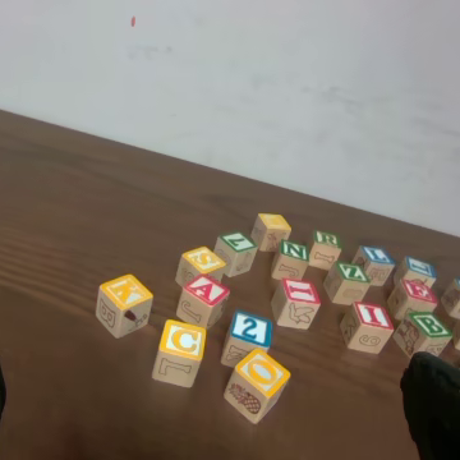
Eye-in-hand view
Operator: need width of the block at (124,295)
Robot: That'd be about 4.4 centimeters.
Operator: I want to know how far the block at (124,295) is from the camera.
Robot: It's about 30.4 centimeters away.
